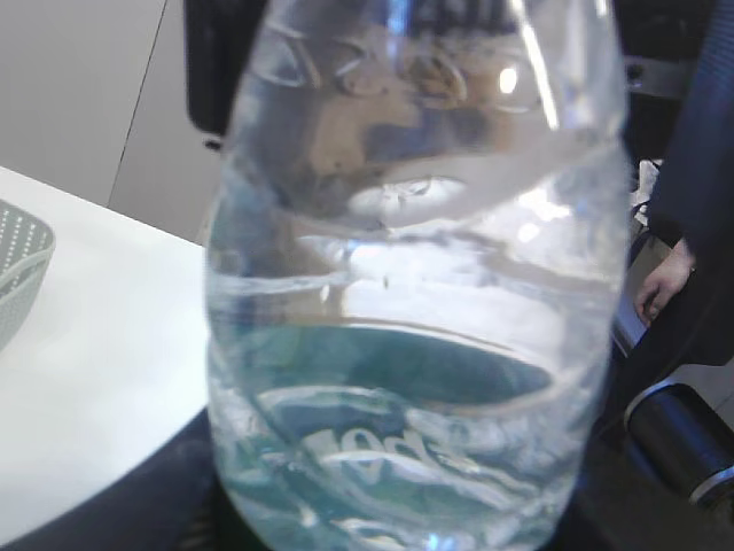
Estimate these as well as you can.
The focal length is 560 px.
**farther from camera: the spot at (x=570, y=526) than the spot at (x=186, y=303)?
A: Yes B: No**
B

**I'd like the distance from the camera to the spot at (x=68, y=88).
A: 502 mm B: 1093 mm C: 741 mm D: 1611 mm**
D

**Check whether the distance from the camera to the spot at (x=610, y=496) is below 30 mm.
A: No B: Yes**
A

